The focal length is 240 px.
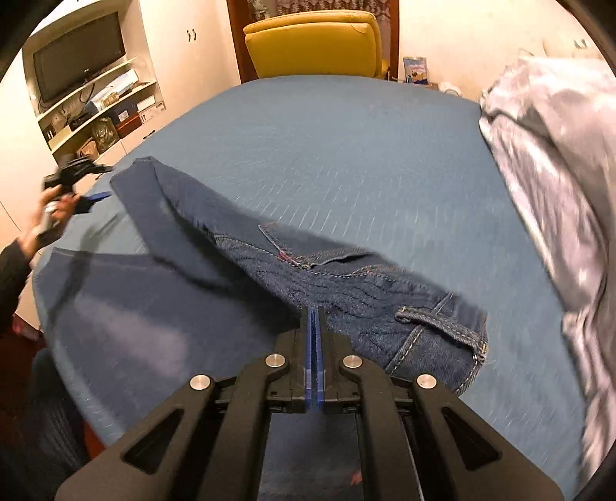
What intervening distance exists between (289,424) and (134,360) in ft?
0.684

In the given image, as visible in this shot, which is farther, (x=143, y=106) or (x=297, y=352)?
(x=143, y=106)

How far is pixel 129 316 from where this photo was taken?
265 millimetres

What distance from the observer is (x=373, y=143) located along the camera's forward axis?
509 millimetres

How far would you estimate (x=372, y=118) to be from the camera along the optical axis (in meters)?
0.615

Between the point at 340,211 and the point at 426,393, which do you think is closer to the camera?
the point at 426,393

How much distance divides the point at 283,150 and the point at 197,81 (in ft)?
6.684

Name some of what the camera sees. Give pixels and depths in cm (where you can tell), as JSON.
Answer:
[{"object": "yellow armchair", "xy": [316, 42]}, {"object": "jeans", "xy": [239, 278], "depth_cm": 27.9}, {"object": "blue quilted bed", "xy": [347, 154], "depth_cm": 47.7}, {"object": "television", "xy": [79, 54]}, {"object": "grey crumpled blanket", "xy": [558, 185]}, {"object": "back pocket", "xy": [308, 247]}]

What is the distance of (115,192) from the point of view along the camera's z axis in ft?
1.650

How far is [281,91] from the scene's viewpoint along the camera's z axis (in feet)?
3.027

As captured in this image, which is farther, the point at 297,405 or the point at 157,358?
the point at 157,358

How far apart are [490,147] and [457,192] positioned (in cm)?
31.9

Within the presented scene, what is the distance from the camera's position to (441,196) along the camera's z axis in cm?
37.8

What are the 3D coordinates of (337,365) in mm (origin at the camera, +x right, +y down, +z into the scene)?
(10, 38, 81)

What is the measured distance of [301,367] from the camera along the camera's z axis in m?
0.081

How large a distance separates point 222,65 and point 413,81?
1824 millimetres

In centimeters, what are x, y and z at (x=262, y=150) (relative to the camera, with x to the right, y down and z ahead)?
(-11.0, -25.6, 51.8)

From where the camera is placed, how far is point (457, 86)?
50.24 inches
